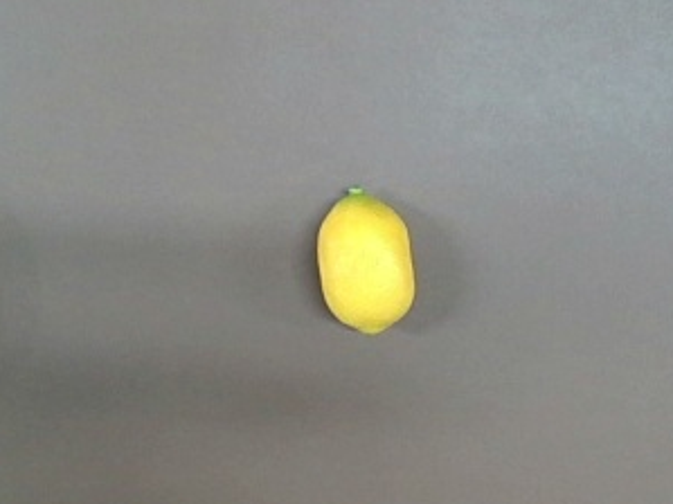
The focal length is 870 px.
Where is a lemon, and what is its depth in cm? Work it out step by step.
Location: (365, 259)
Opposite edges: (365, 194), (365, 331)
Size in the image = 331 - 194 = 137 px
True size ≈ 8.7 cm
Distance from the camera = focal length * true size / size in the image = 870 * 8.7 / 137 = 55.2 cm
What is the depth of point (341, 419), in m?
0.62
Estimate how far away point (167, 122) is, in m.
0.58
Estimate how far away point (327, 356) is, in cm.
60.7
